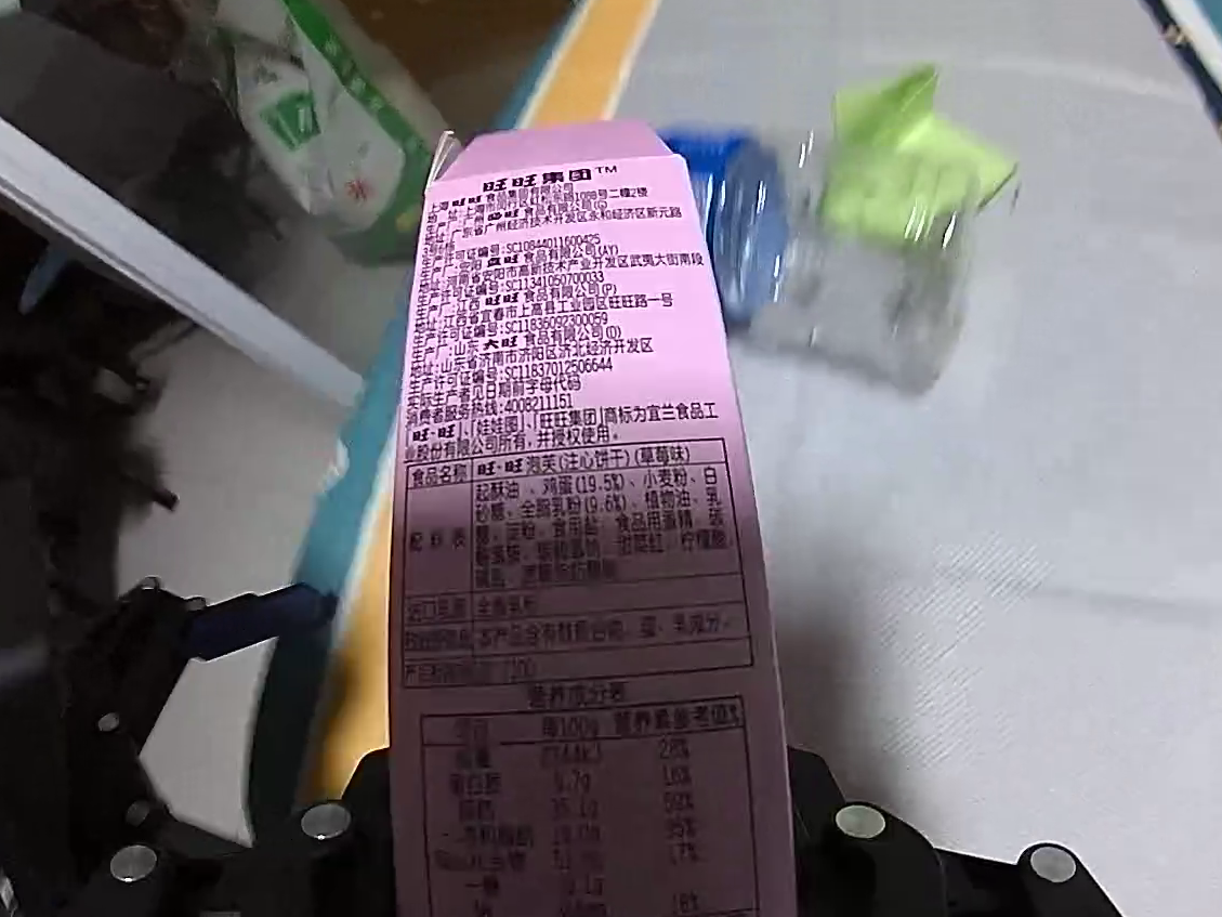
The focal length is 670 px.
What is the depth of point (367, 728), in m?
0.248
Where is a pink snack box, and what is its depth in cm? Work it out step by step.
Position in the image: (570, 527)
Edge pixels: (388, 671), (773, 641)
Size in pixels = √((773 − 388)² + (671 − 641)²) = 386 px
Real size ≈ 4.7 cm
Distance from the camera = focal length × real size / size in pixels = 670 × 4.7 / 386 = 8.2 cm
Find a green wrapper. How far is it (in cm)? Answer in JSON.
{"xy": [906, 148], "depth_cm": 22.2}
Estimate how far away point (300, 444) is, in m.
1.161
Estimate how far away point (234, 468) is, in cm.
123.2
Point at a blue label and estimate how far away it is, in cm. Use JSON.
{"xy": [741, 223], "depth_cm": 19.7}
